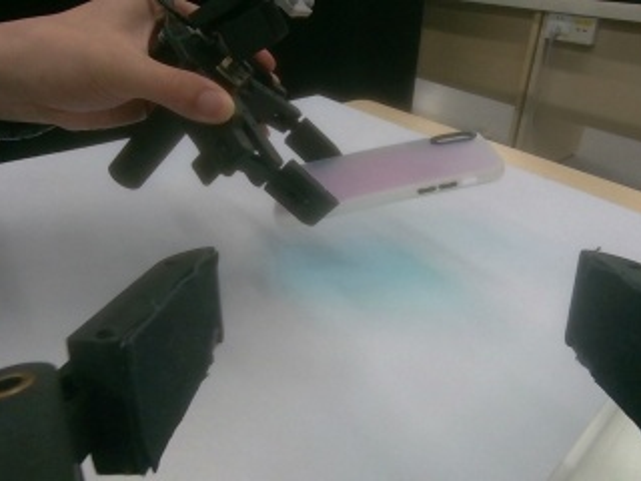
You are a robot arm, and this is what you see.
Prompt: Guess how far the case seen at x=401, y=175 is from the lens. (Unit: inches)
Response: About 10.7 inches from the camera.

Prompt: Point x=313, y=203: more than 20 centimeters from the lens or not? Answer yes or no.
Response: yes

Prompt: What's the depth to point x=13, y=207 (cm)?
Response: Roughly 41.6 centimeters.

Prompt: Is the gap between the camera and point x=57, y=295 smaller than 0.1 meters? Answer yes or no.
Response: no

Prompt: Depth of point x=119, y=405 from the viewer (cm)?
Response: Somewhere near 6.5 centimeters.

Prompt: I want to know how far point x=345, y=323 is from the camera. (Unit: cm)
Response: The camera is 27.7 centimeters from point x=345, y=323.

